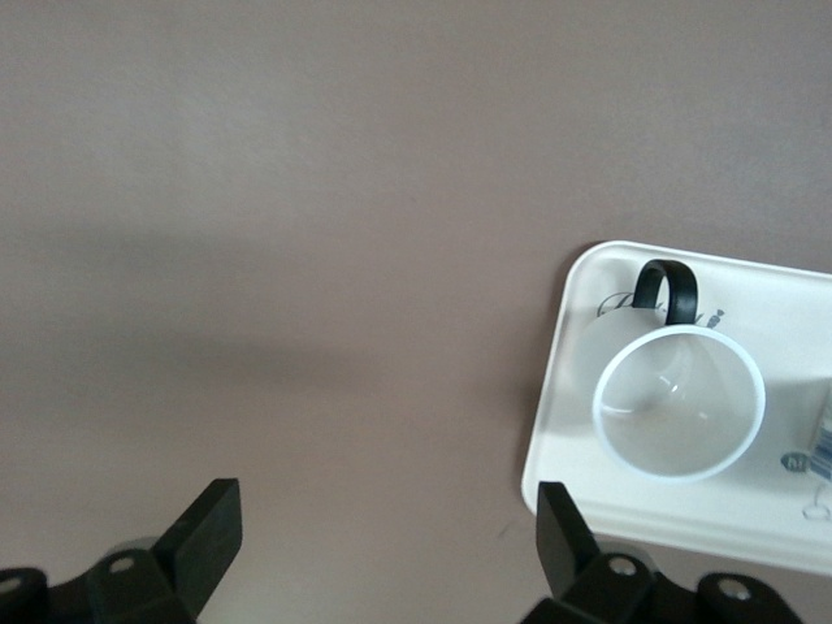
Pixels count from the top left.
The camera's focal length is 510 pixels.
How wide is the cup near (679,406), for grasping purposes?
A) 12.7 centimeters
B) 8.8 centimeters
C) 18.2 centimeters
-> B) 8.8 centimeters
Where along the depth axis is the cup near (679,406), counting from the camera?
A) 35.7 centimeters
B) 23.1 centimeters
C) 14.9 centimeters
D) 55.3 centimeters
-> A) 35.7 centimeters
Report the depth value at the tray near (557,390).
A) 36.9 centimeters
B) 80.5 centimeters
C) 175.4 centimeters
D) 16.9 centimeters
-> A) 36.9 centimeters
